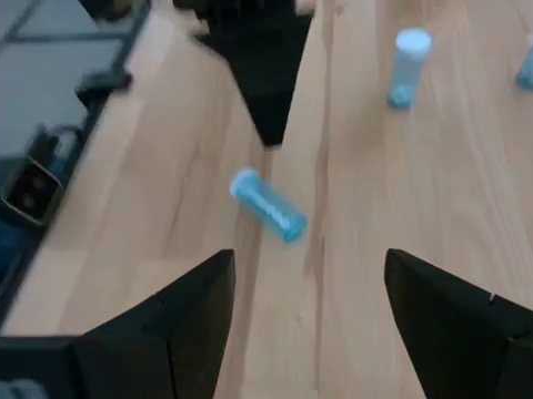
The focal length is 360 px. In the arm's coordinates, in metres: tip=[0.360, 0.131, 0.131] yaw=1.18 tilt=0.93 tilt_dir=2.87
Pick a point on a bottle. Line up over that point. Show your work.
Bottle: at (281, 216)
Where the gripper would land: (327, 349)
Error right in the image ≈ -0.025 m
Error up in the image ≈ 0.087 m
Image right, in the arm's axes = (cos(yaw), sin(yaw)) = (cos(1.18), sin(1.18)) = (0.381, 0.925)
Image up, in the arm's axes = (-sin(yaw), cos(yaw)) = (-0.925, 0.381)
Move = error right * image right + error up * image up = -0.025 * (0.381, 0.925) + 0.087 * (-0.925, 0.381) = (-0.090, 0.010) m
New position = tip + move = (0.360, 0.131) + (-0.090, 0.010) = (0.270, 0.141) m
Length of the move = sqrt((-0.090)^2 + 0.010^2) = 0.091 m
Lined up before the move (within 0.02 m)? 0.091 >= 0.02, so no
